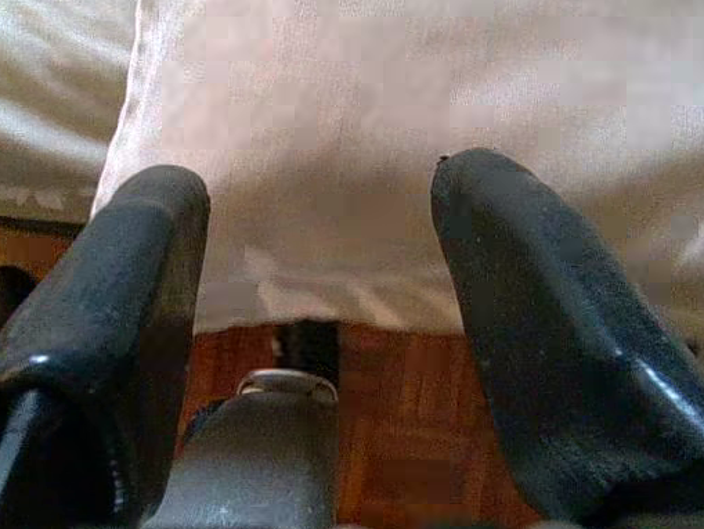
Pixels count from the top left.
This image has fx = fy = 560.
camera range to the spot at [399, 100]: 14.1 centimeters
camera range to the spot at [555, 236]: 6.9 centimeters
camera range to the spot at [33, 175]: 29.2 centimeters
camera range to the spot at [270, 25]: 13.9 centimeters
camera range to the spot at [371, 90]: 14.1 centimeters
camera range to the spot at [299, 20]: 13.6 centimeters
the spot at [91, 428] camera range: 5.8 centimeters
